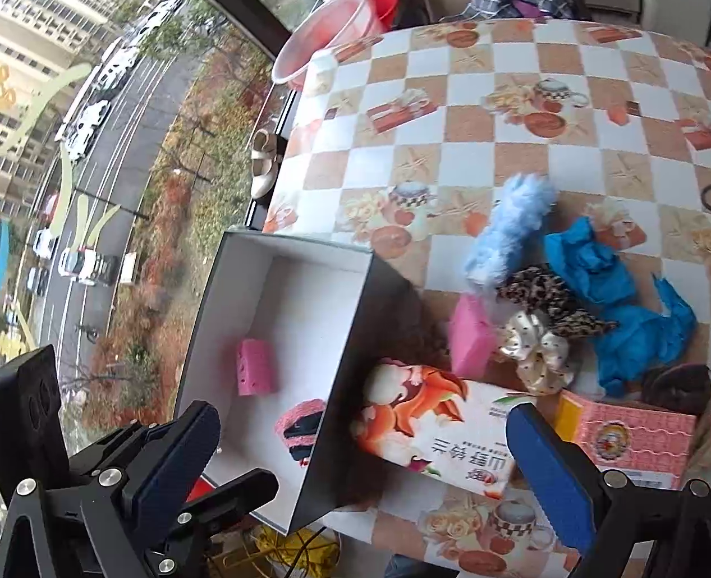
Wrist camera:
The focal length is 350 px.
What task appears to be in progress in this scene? Small items appear to be being sorted into an open grey box.
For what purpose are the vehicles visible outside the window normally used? Transporting people by road
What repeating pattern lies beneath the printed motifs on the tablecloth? A checkered pattern
What is the direct line distance between the leopard scrunchie located at [548, 294] and the spot located at [436, 426]? Answer in millimetres. No need to be exact. 145 millimeters
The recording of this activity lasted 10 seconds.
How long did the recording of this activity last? The recording lasted 10 seconds.
